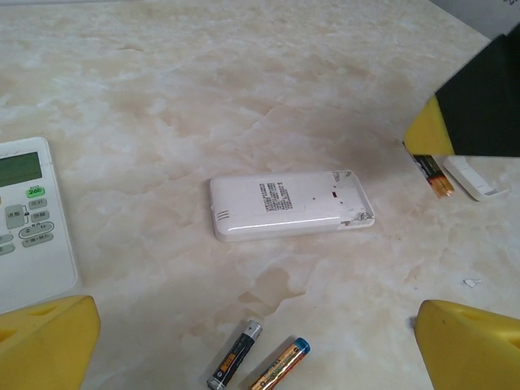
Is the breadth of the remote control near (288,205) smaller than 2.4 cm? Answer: No.
